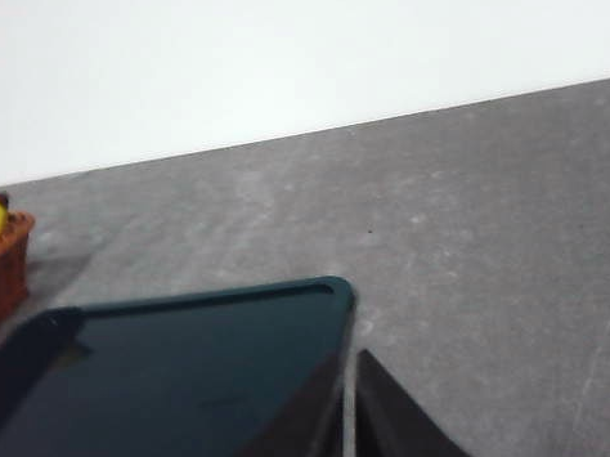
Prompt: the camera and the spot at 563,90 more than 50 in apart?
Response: nope

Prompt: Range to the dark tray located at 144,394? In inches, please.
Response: 14.2 in

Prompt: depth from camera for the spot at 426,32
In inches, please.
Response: 25.6 in

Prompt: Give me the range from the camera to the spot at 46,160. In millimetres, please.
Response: 833 mm

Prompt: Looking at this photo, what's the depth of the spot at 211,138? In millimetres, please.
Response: 767 mm

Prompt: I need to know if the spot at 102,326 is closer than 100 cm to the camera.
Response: yep

